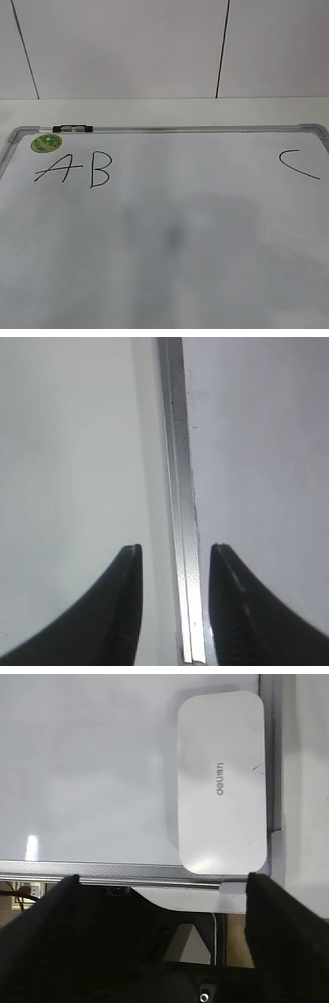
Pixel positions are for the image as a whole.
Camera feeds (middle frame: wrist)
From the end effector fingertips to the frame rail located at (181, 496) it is twenty centimetres.
